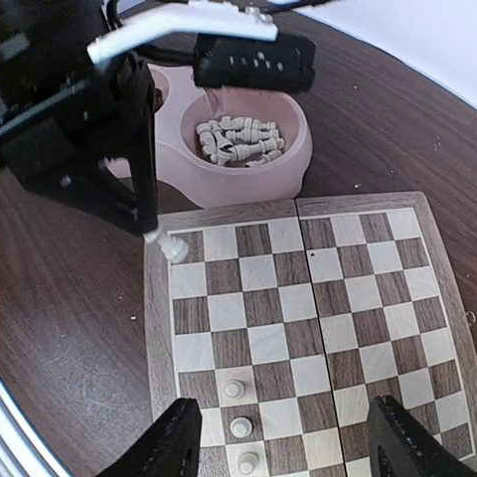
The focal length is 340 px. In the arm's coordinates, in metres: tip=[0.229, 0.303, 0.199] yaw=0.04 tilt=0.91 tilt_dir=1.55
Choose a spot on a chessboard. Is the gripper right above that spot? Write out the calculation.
Chessboard: pixel (306, 308)
Going straight down, the gripper lands at: (269, 408)
Gap right in the image: about 0.030 m
Gap up in the image: about 0.082 m
Image right, in the arm's axes = (cos(yaw), sin(yaw)) = (cos(0.04), sin(0.04)) = (0.999, 0.040)
Image up, in the arm's axes = (-sin(yaw), cos(yaw)) = (-0.040, 0.999)
Move = gap right * image right + gap up * image up = 0.030 * (0.999, 0.040) + 0.082 * (-0.040, 0.999) = (0.027, 0.083) m
Target = tip + move = (0.229, 0.303) + (0.027, 0.083) = (0.256, 0.386) m
Distance to move = sqrt(0.027^2 + 0.083^2) = 0.087 m
Lined up (within 0.02 m)? 0.087 >= 0.02, so no
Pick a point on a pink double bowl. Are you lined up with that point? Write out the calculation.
Pink double bowl: pixel (213, 186)
Going straight down, the gripper lands at: (269, 408)
Gap right in the image: about -0.054 m
Gap up in the image: about 0.193 m
Image right, in the arm's axes = (cos(yaw), sin(yaw)) = (cos(0.04), sin(0.04)) = (0.999, 0.040)
Image up, in the arm's axes = (-sin(yaw), cos(yaw)) = (-0.040, 0.999)
Move = gap right * image right + gap up * image up = -0.054 * (0.999, 0.040) + 0.193 * (-0.040, 0.999) = (-0.062, 0.191) m
Target = tip + move = (0.229, 0.303) + (-0.062, 0.191) = (0.167, 0.494) m
Distance to move = sqrt((-0.062)^2 + 0.191^2) = 0.201 m
Lined up (within 0.02 m)? 0.201 >= 0.02, so no
